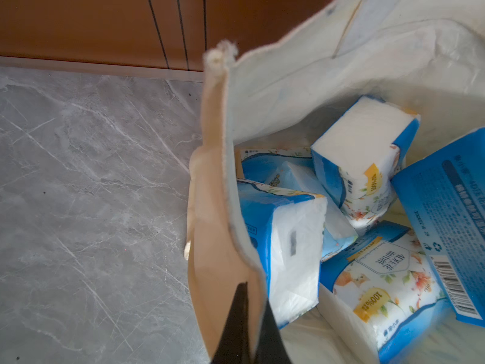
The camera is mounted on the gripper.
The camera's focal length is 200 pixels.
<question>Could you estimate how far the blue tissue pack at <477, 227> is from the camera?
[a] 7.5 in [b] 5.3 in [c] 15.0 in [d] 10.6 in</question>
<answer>b</answer>
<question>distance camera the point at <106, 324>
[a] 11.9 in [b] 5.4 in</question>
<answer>a</answer>
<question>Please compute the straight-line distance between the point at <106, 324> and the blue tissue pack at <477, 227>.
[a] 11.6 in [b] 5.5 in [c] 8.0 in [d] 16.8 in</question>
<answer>d</answer>
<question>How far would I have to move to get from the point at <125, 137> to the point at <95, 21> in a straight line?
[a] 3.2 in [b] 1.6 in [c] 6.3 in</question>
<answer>c</answer>
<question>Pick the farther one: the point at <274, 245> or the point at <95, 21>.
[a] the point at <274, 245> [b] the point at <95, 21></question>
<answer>b</answer>
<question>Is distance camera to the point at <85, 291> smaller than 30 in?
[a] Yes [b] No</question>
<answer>a</answer>
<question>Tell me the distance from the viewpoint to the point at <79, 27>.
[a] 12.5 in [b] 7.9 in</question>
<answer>a</answer>
